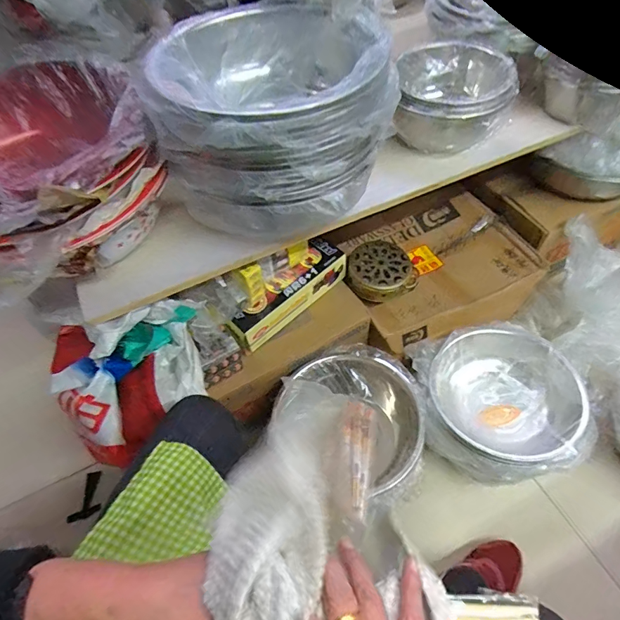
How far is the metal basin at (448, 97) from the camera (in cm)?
82.9
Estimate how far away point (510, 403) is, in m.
0.82
